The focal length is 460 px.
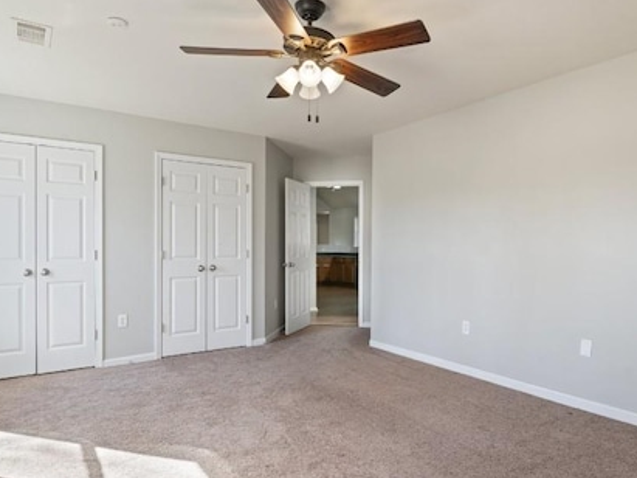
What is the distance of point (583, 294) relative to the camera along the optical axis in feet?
10.3

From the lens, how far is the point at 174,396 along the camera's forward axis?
3631mm

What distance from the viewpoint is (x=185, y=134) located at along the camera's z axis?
16.3 ft

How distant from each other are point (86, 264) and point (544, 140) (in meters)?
4.18

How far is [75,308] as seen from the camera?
14.6 ft

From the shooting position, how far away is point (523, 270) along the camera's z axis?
3568mm

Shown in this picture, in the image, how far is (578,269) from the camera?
3.17 meters

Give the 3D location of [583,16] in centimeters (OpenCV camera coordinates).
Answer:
(147, -122, 243)

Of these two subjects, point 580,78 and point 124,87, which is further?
point 124,87

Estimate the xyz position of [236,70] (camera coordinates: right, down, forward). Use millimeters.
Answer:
(-574, -1205, 3402)

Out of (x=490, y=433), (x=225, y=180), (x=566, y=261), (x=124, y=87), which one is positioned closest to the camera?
(x=490, y=433)

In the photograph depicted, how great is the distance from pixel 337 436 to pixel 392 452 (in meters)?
0.39

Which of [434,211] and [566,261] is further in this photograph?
[434,211]

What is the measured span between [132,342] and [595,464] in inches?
161

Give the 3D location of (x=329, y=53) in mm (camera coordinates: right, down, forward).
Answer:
(66, -948, 2385)

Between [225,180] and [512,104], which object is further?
[225,180]

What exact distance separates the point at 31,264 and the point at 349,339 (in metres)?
3.35

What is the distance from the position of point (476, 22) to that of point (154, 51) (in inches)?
80.6

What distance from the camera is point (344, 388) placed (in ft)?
12.2

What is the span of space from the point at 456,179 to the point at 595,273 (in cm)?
155

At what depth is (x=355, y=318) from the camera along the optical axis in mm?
7035

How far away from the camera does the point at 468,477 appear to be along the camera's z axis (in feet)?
7.37

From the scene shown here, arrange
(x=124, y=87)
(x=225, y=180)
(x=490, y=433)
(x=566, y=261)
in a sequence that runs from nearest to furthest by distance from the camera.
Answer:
(x=490, y=433) < (x=566, y=261) < (x=124, y=87) < (x=225, y=180)
